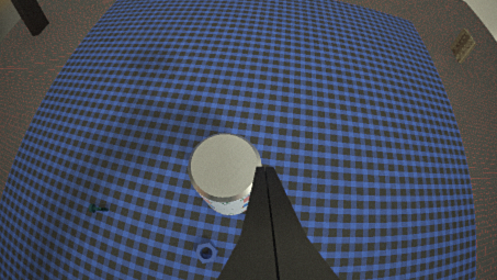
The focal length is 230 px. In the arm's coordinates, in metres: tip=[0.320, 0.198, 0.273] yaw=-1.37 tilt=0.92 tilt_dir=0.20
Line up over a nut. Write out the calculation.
Nut: pixel (200, 252)
Spot straight below the gripper: (252, 212)
Error right in the picture ≈ -0.067 m
Error up in the picture ≈ -0.061 m
Picture right, in the arm's axes = (cos(yaw), sin(yaw)) = (cos(-1.37), sin(-1.37)) = (0.199, -0.980)
Picture up, in the arm's axes = (-sin(yaw), cos(yaw)) = (0.980, 0.199)
Move = error right × picture right + error up × picture up = -0.067 × (0.199, -0.980) + (-0.061) × (0.980, 0.199) = (-0.073, 0.054) m
Target = tip + move = (0.320, 0.198) + (-0.073, 0.054) = (0.247, 0.252) m
Distance to move = √((-0.073)² + 0.054²) = 0.091 m
Lined up already (within 0.02 m)? 0.091 ≥ 0.02, so no
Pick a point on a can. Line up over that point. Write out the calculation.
Can: pixel (224, 171)
Spot straight below the gripper: (252, 212)
Error right in the picture ≈ -0.032 m
Error up in the picture ≈ 0.024 m
Picture right, in the arm's axes = (cos(yaw), sin(yaw)) = (cos(-1.37), sin(-1.37)) = (0.199, -0.980)
Picture up, in the arm's axes = (-sin(yaw), cos(yaw)) = (0.980, 0.199)
Move = error right × picture right + error up × picture up = -0.032 × (0.199, -0.980) + 0.024 × (0.980, 0.199) = (0.017, 0.036) m
Target = tip + move = (0.320, 0.198) + (0.017, 0.036) = (0.337, 0.234) m
Distance to move = √(0.017² + 0.036²) = 0.040 m
Lined up already (within 0.02 m)? 0.040 ≥ 0.02, so no
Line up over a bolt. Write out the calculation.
Bolt: pixel (97, 209)
Spot straight below the gripper: (252, 212)
Error right in the picture ≈ -0.235 m
Error up in the picture ≈ -0.023 m
Picture right, in the arm's axes = (cos(yaw), sin(yaw)) = (cos(-1.37), sin(-1.37)) = (0.199, -0.980)
Picture up, in the arm's axes = (-sin(yaw), cos(yaw)) = (0.980, 0.199)
Move = error right × picture right + error up × picture up = -0.235 × (0.199, -0.980) + (-0.023) × (0.980, 0.199) = (-0.069, 0.226) m
Target = tip + move = (0.320, 0.198) + (-0.069, 0.226) = (0.251, 0.424) m
Distance to move = √((-0.069)² + 0.226²) = 0.236 m
Lined up already (within 0.02 m)? 0.236 ≥ 0.02, so no
